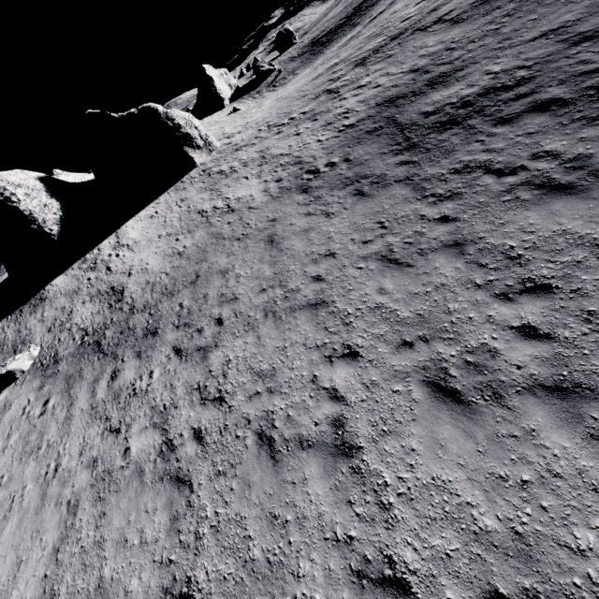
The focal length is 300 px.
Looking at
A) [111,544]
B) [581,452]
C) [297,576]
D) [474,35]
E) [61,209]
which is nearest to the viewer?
[581,452]

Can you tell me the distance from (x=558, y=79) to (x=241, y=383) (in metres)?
13.8

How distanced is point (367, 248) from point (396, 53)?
18074mm

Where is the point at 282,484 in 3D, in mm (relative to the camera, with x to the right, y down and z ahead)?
(-362, 3862, 6258)

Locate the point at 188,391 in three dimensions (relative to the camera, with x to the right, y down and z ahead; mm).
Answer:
(-3530, 2934, 9531)

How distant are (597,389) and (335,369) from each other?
4636mm

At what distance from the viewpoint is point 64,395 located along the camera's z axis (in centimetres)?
1278

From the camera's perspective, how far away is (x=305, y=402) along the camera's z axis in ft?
23.7

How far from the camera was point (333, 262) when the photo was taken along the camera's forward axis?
9992 millimetres

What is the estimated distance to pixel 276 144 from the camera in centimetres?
2091

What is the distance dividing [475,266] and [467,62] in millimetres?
12374

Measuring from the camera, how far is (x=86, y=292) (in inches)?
739

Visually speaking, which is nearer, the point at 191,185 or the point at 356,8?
the point at 191,185

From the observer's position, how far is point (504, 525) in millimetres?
4262

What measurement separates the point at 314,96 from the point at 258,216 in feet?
49.5

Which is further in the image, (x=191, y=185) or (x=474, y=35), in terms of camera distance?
(x=191, y=185)

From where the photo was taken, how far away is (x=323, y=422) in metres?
6.66

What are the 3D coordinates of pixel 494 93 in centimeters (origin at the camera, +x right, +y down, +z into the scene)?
(720, -761, 1105)

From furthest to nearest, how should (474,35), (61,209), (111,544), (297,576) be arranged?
(61,209)
(474,35)
(111,544)
(297,576)

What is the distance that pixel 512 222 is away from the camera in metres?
7.31

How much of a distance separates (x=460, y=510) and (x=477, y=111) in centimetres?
1257

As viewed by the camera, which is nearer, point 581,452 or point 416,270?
point 581,452

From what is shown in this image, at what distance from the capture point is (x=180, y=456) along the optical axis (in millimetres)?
8055
